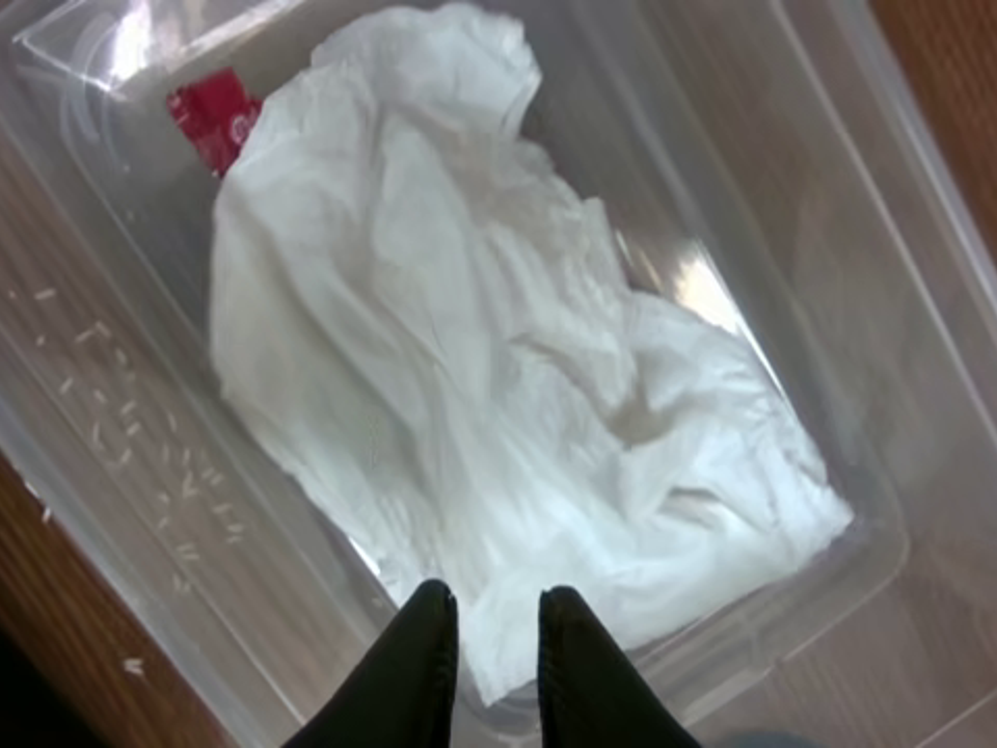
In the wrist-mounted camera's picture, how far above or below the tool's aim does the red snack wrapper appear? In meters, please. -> up by 0.057 meters
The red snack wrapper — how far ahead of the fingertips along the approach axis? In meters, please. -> 0.122 meters
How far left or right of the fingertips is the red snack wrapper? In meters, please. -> left by 0.076 meters
